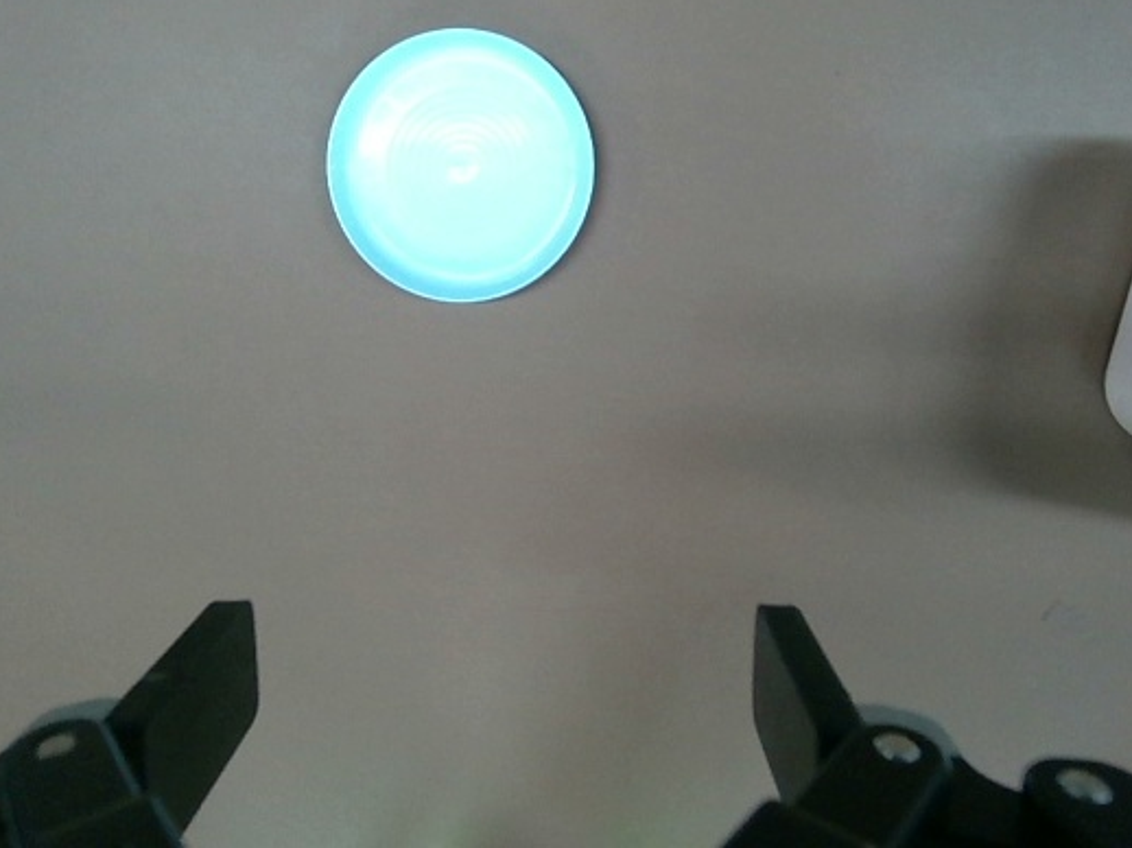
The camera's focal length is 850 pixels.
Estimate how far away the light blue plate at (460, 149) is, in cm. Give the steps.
Real span ≈ 18.5 cm
Edges: (461, 29), (461, 300)
Span in the image = 300 - 29 = 271 px
Depth = focal length · real span / span in the image = 850 · 18.5 / 271 = 58.0 cm
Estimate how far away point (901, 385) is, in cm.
60.5
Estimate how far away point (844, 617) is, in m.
0.634
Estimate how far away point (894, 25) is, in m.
0.568
